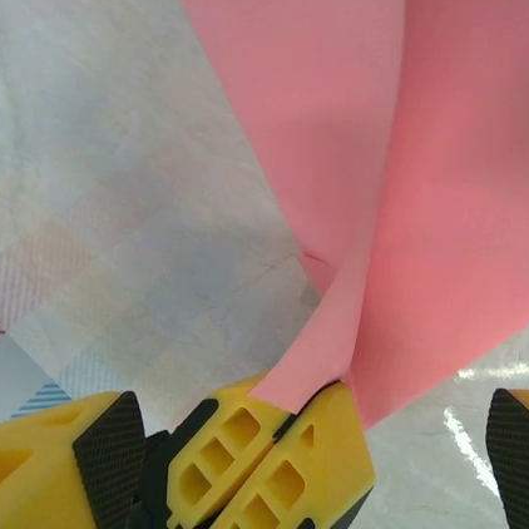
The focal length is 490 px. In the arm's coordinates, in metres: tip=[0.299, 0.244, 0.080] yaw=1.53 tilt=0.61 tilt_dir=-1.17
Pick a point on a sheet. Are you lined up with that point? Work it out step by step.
Sheet: pixel (463, 153)
Spot straight below the gripper: (445, 216)
Gap right in the image ≈ 0.001 m
Gap up in the image ≈ 0.021 m
Image right, in the arm's axes = (cos(yaw), sin(yaw)) = (cos(1.53), sin(1.53)) = (0.041, 0.999)
Image up, in the arm's axes = (-sin(yaw), cos(yaw)) = (-0.999, 0.041)
Move = gap right · image right + gap up · image up = 0.001 · (0.041, 0.999) + 0.021 · (-0.999, 0.041) = (-0.021, 0.002) m
Goal = tip + move = (0.299, 0.244) + (-0.021, 0.002) = (0.278, 0.246) m
Length of the move = √((-0.021)² + 0.002²) = 0.021 m
Lined up (within 0.02 m)? 0.021 ≥ 0.02, so no
